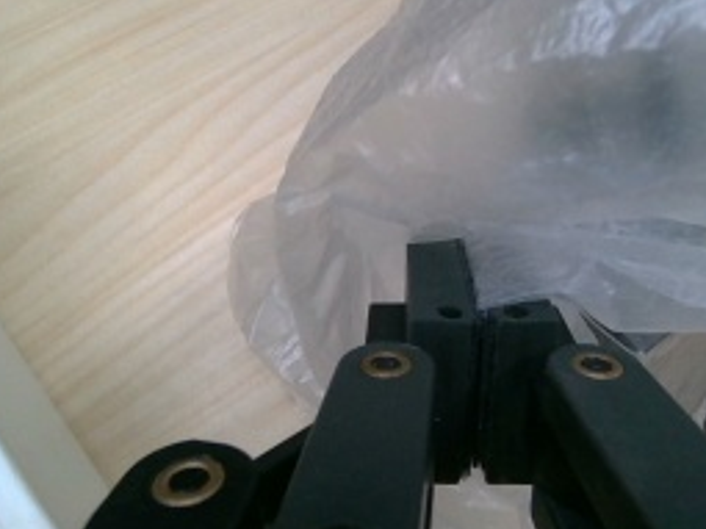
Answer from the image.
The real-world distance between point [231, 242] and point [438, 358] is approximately 4.9 inches.
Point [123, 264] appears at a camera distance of 7.6 inches.
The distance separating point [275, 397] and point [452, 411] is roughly 3.8 inches.
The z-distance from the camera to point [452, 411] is 3.3 inches.
